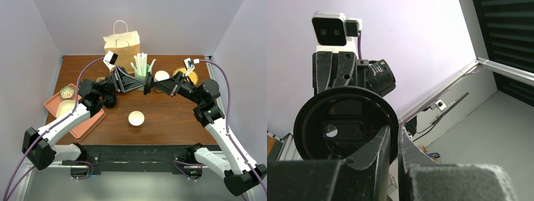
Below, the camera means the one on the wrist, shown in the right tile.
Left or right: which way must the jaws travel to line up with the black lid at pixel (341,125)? left
